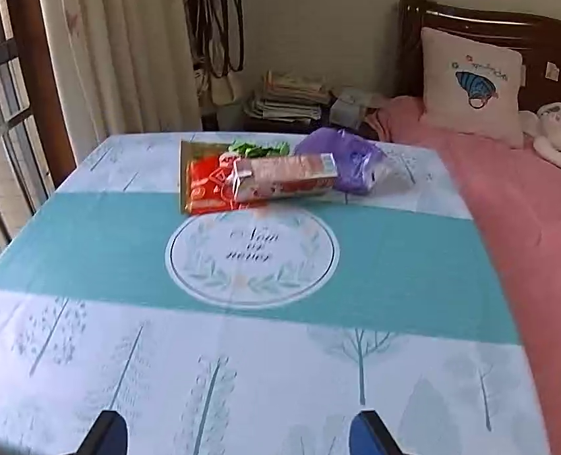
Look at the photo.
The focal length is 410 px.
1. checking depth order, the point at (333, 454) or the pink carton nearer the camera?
the point at (333, 454)
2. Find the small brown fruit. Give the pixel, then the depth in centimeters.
no small brown fruit in view
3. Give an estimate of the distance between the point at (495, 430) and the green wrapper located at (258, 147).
47.4 centimeters
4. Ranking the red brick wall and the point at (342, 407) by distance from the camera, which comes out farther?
not in this picture
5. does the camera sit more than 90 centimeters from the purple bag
nope
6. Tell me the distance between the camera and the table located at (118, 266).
44.6 centimeters
